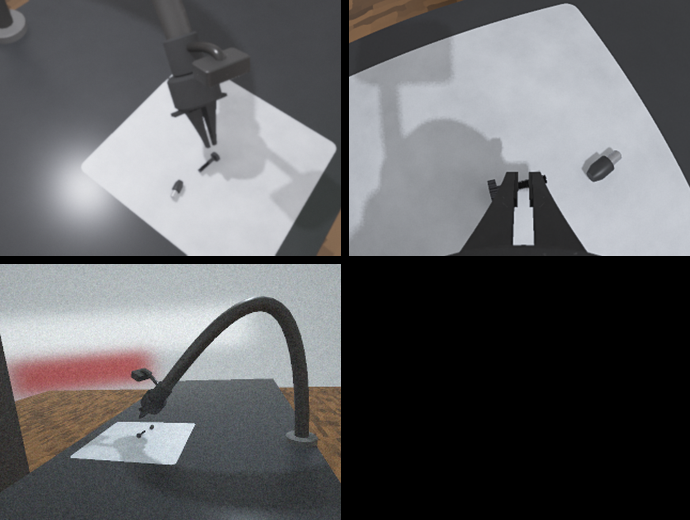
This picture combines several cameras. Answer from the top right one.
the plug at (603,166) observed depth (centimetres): 20.9
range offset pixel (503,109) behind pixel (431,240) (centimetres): 4.3
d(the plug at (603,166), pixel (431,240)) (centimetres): 15.5
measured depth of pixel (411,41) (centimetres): 26.9
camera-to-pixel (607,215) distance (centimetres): 21.0
